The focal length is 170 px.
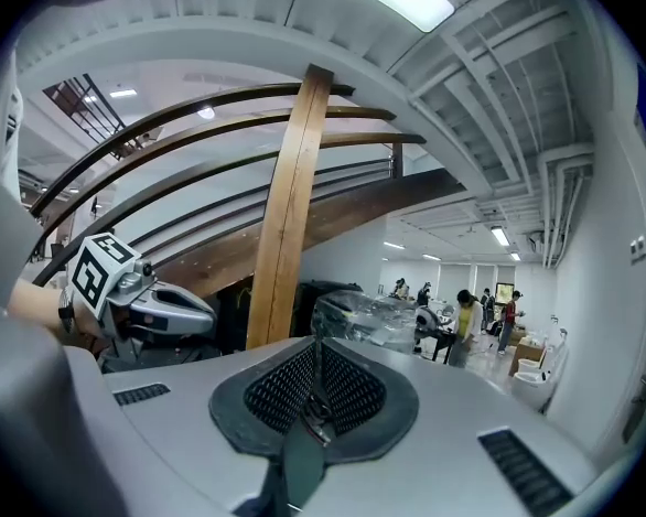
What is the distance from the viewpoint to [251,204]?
1856mm

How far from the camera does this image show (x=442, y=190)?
1275 millimetres

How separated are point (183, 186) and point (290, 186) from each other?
0.42 m

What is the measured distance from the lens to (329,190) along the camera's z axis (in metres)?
2.30

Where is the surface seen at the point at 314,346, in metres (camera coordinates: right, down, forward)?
(-0.005, 0.058, 0.102)

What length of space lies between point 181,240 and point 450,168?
9.671 feet

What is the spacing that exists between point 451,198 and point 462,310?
61.61 inches

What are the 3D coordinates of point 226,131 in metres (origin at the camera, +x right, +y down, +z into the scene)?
(-0.410, -0.540, 0.540)

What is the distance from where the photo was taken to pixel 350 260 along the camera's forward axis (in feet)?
7.87

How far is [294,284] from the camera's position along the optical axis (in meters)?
0.59

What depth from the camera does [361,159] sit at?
2536 mm

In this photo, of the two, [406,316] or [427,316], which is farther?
[427,316]

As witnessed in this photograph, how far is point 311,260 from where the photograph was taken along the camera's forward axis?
83.41 inches

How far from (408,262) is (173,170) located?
543.4cm

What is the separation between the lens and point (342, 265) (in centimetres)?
233.0

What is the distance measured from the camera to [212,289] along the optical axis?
0.60m

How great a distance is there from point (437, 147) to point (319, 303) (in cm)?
161.3

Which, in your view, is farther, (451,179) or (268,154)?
(451,179)

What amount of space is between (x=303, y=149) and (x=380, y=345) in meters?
1.07

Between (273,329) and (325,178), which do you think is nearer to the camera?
(273,329)

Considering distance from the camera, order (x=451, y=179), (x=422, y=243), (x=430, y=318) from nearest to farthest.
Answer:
1. (x=451, y=179)
2. (x=430, y=318)
3. (x=422, y=243)

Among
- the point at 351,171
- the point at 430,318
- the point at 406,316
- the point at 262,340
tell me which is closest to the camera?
the point at 262,340

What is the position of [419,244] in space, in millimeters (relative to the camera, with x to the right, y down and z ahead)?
(2674, -389, 4232)
